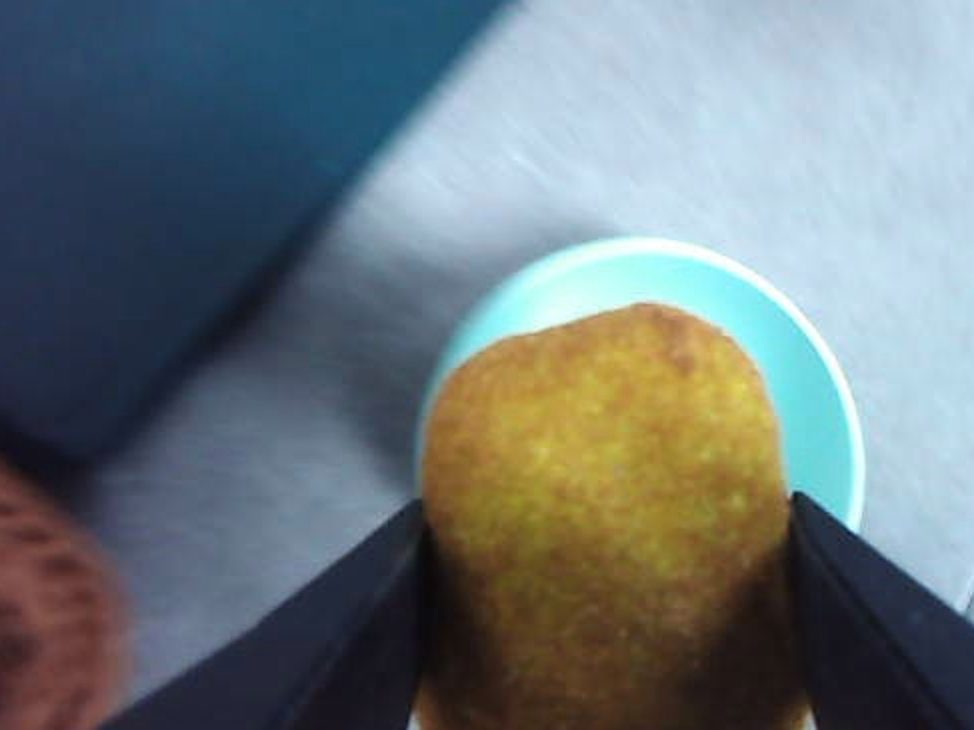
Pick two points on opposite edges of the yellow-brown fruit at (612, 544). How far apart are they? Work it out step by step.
Real size ~ 4.2 cm
Opposite edges: (435, 544), (783, 544)
Apparent size = 783 - 435 = 348 px
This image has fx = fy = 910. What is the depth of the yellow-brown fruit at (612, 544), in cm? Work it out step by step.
Distance = focal length * real size / apparent size = 910 * 4.2 / 348 = 11.0 cm
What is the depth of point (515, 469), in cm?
10.8
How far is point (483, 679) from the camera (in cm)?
10.6
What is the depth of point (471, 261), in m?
0.306
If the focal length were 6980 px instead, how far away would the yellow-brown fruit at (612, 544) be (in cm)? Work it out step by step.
Distance = focal length * real size / apparent size = 6980 * 4.2 / 348 = 84.2 cm
